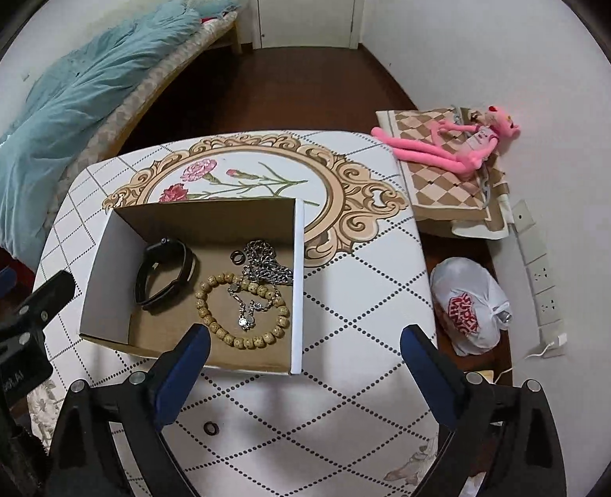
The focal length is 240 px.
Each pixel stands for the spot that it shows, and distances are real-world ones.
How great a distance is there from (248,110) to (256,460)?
1292mm

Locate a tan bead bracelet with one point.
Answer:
(243, 310)

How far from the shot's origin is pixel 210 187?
0.869ft

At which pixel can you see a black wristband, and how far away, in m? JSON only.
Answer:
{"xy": [165, 272], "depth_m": 0.214}

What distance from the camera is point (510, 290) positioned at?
532mm

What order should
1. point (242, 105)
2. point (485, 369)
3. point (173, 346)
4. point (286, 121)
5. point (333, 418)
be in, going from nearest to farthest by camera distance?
point (333, 418)
point (173, 346)
point (485, 369)
point (286, 121)
point (242, 105)

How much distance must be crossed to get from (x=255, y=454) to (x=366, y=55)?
2298 mm

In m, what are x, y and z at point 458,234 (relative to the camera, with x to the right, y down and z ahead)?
(0.400, -0.040, 0.543)

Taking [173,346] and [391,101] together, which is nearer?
[173,346]

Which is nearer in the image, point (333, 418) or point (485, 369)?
point (333, 418)

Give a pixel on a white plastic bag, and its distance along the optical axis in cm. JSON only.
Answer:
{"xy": [467, 306], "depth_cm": 46.4}

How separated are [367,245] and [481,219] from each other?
0.520 meters

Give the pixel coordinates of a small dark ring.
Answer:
(237, 258)

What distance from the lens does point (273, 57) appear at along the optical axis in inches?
57.22

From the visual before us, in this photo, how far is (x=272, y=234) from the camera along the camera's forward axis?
21.2 cm

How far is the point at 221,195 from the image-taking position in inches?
10.21

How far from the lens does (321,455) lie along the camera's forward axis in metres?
0.147

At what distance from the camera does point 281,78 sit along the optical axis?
1.245m

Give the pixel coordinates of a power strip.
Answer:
(542,274)

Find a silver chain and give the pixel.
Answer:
(267, 262)

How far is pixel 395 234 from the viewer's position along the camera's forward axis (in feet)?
0.785

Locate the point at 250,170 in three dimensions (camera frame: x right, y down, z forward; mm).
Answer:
(-66, -94, 277)

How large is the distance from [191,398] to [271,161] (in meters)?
0.271
